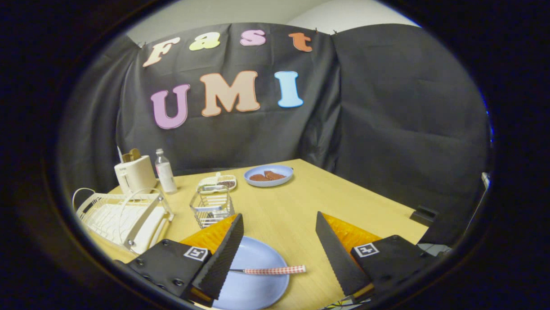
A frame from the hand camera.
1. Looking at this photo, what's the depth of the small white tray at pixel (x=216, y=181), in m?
0.550 metres or so.
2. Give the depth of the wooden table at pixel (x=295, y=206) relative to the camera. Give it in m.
That's 0.355 metres.
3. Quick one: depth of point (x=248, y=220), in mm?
I'd say 311 millimetres.
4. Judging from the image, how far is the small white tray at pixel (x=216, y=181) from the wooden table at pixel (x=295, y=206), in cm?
About 35.0 centimetres, straight-line.
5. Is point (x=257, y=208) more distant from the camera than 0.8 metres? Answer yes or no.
no
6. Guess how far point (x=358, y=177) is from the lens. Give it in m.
It's 0.882 metres away.
